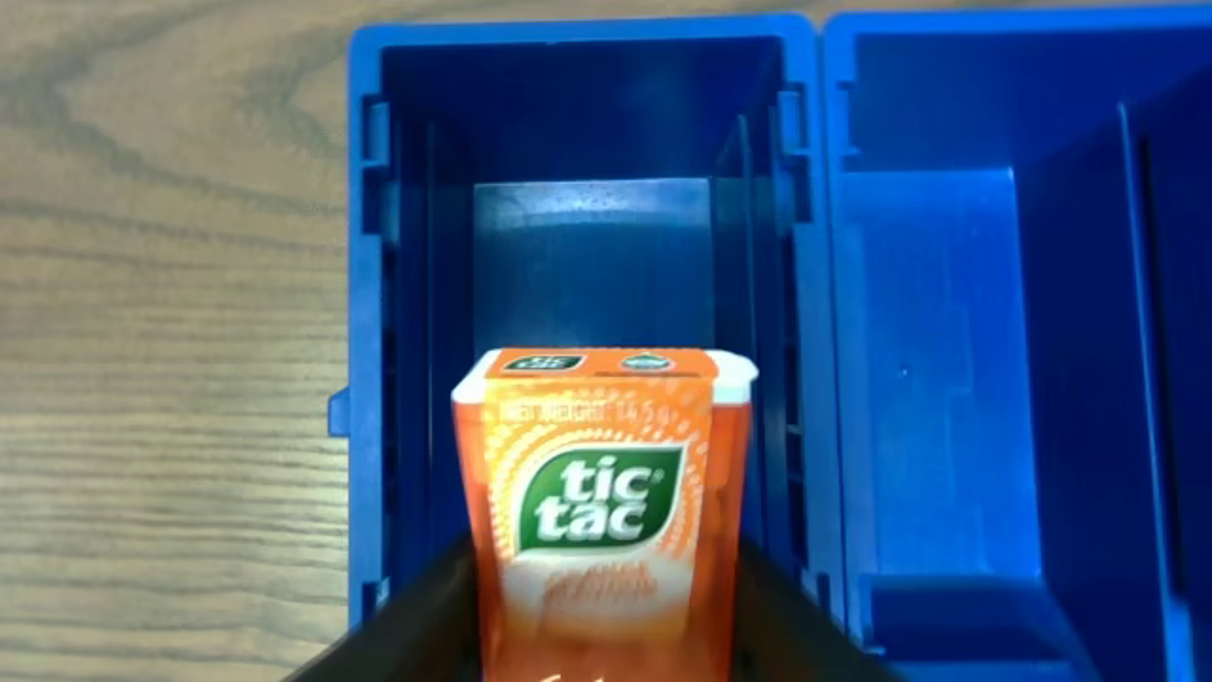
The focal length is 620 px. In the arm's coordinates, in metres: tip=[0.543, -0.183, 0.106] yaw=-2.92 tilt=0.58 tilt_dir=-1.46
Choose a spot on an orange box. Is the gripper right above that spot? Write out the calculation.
Orange box: at (603, 429)
Where the gripper would land: (594, 569)
Gap right in the picture ≈ 0.001 m
Gap up in the picture ≈ 0.022 m
Picture right, in the arm's axes = (cos(yaw), sin(yaw)) = (cos(-2.92), sin(-2.92)) = (-0.976, -0.220)
Picture up, in the arm's axes = (-sin(yaw), cos(yaw)) = (0.220, -0.976)
Move = gap right × picture right + gap up × picture up = 0.001 × (-0.976, -0.220) + 0.022 × (0.220, -0.976) = (0.004, -0.022) m
Target = tip + move = (0.543, -0.183) + (0.004, -0.022) = (0.547, -0.205) m
Distance to move = √(0.004² + (-0.022)²) = 0.022 m
Lined up (within 0.02 m)? 0.022 ≥ 0.02, so no
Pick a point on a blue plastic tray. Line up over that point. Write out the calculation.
Blue plastic tray: at (898, 216)
Where the gripper would land: (594, 569)
Gap right in the picture ≈ 0.104 m
Gap up in the picture ≈ 0.091 m
Picture right, in the arm's axes = (cos(yaw), sin(yaw)) = (cos(-2.92), sin(-2.92)) = (-0.976, -0.220)
Picture up, in the arm's axes = (-sin(yaw), cos(yaw)) = (0.220, -0.976)
Move = gap right × picture right + gap up × picture up = 0.104 × (-0.976, -0.220) + 0.091 × (0.220, -0.976) = (-0.081, -0.112) m
Target = tip + move = (0.543, -0.183) + (-0.081, -0.112) = (0.462, -0.295) m
Distance to move = √((-0.081)² + (-0.112)²) = 0.138 m
Lined up before moving (within 0.02 m)? 0.138 ≥ 0.02, so no
